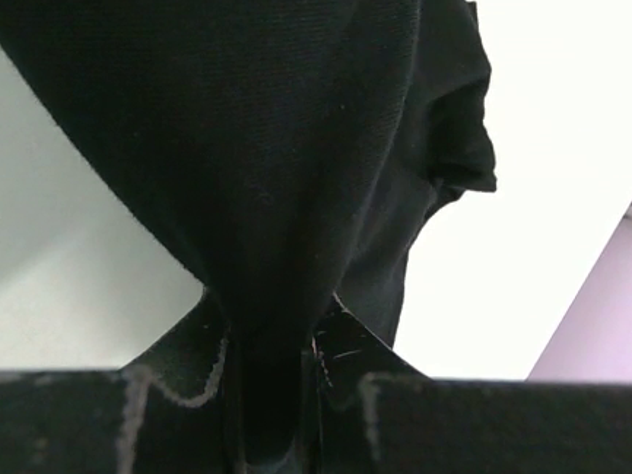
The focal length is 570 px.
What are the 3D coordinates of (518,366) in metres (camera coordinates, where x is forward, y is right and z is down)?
(0.563, 0.192, 0.123)

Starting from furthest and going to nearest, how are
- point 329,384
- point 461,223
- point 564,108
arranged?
point 564,108 > point 461,223 > point 329,384

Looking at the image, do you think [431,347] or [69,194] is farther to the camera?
[431,347]

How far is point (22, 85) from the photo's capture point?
14.2 centimetres

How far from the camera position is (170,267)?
0.653 feet

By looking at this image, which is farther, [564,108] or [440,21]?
[564,108]

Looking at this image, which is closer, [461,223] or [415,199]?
[415,199]

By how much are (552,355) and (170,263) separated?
0.584 meters

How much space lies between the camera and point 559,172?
0.483 meters

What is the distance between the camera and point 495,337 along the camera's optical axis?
484mm

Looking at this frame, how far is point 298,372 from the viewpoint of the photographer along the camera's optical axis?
7.7 centimetres

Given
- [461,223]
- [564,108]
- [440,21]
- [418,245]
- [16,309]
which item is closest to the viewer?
[16,309]

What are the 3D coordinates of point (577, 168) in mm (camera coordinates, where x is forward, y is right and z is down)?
(518, 231, -62)

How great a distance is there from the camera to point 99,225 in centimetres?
17.3

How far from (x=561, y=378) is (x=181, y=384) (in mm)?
663

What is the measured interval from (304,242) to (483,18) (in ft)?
0.862

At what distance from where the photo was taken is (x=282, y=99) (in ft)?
0.278

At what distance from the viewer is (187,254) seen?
0.088 meters

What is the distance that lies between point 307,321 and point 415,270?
0.251 m

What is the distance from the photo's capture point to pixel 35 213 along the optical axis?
0.156 meters

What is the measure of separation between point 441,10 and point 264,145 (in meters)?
0.188

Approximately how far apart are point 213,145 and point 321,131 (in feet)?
0.063

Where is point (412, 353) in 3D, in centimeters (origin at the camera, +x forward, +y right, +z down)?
(37.2, 6.1, 7.4)
